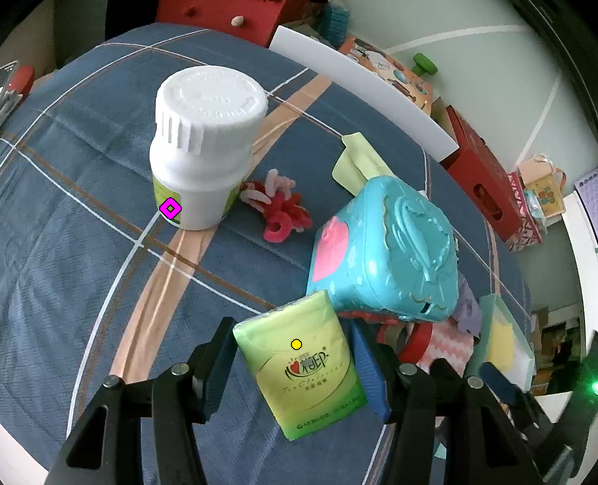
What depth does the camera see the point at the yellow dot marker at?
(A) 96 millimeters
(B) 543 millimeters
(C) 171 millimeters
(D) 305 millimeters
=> A
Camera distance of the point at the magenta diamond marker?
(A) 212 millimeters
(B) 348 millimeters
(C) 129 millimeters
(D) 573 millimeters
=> C
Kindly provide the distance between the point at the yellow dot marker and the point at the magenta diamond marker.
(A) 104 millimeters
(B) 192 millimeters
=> A
